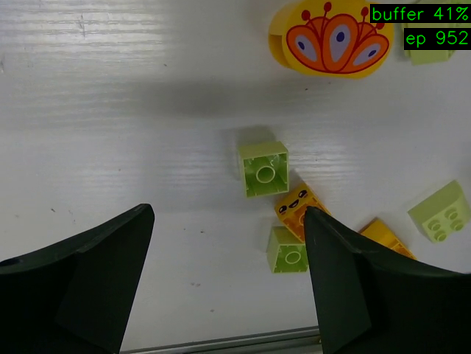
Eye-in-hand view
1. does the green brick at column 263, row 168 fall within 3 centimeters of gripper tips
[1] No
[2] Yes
1
